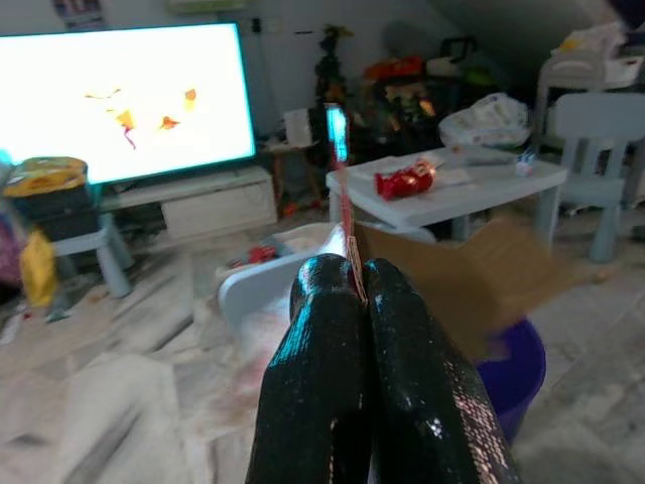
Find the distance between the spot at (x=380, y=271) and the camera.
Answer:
about 3.5 inches
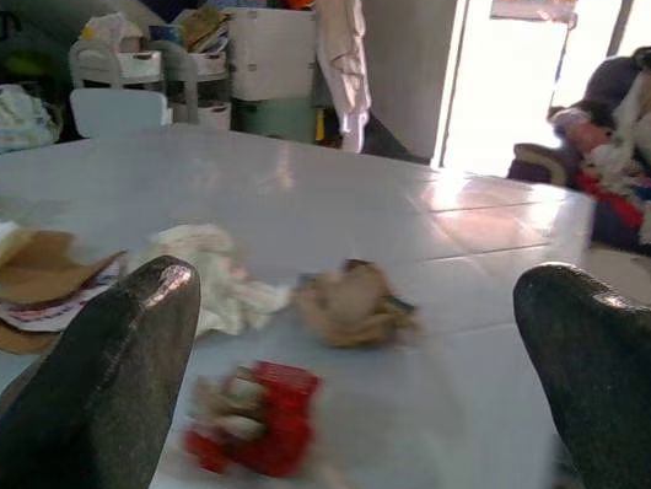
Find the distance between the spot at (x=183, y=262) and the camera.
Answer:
about 3.9 inches
